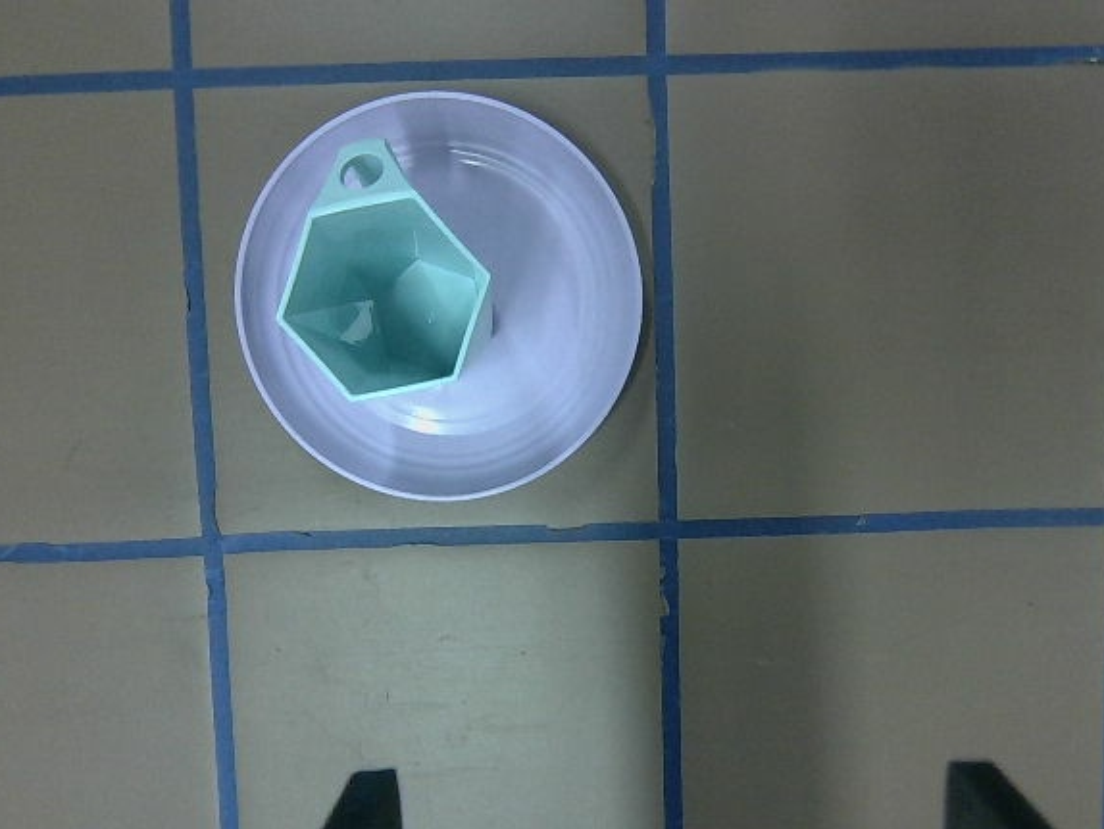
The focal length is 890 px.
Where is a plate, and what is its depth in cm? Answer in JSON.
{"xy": [508, 183], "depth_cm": 45.2}
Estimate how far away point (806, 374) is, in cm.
47.0
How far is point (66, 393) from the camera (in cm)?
47.0
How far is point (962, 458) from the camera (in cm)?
47.5
